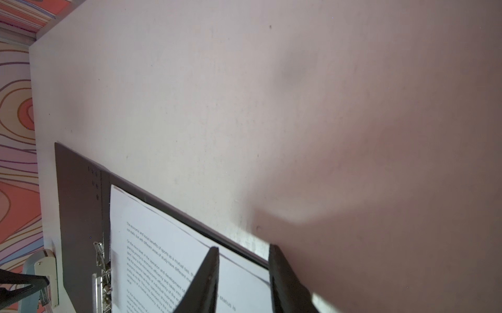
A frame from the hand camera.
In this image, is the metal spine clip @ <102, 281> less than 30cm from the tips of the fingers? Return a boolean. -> True
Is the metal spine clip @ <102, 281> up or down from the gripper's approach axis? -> Down
